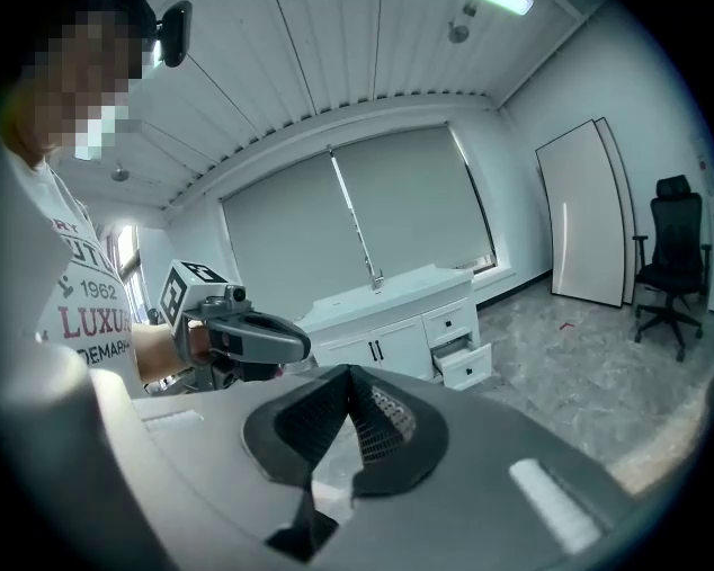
does the point at x=223, y=199 sit further than 440 centimetres away from the lens
Write 1 for yes and 0 for no.
Answer:
0
does the point at x=382, y=294 sit further than 200 centimetres away from the lens
Write 1 for yes and 0 for no.
Answer:
0
does the point at x=318, y=212 sit further than 310 centimetres away from the lens
Write 1 for yes and 0 for no.
Answer:
0
